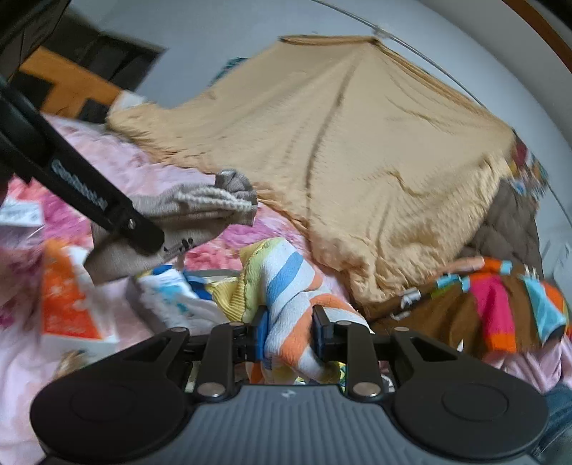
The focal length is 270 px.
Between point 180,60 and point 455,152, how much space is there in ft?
4.90

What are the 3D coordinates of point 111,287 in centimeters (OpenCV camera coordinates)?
(-22.1, 4.7, 27.3)

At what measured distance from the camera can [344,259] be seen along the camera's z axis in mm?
612

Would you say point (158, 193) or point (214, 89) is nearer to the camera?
point (158, 193)

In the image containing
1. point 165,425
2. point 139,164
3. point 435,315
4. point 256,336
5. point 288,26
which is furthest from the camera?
point 288,26

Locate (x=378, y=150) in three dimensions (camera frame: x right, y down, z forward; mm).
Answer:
(342, -379, 929)

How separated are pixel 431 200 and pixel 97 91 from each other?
105.5 centimetres

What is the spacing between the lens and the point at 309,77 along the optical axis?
95.0cm

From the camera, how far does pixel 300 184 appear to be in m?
0.79

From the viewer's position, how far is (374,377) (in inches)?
2.39

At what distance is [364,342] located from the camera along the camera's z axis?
0.08 metres

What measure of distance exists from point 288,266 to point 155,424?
0.12 metres

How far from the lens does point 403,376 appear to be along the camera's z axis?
0.07m

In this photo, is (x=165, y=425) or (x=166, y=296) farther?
(x=166, y=296)

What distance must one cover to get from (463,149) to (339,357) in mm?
1184

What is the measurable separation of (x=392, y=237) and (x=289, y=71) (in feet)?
2.80

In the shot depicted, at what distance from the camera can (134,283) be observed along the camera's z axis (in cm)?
27.9

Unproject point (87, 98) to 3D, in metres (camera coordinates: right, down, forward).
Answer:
(-0.530, -0.396, 0.459)

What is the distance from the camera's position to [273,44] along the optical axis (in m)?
1.04

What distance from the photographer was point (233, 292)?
0.531 feet

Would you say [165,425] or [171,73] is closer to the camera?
[165,425]

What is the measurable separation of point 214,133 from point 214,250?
48.6cm

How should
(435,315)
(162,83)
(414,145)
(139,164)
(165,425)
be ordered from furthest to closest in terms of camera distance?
(162,83), (414,145), (139,164), (435,315), (165,425)
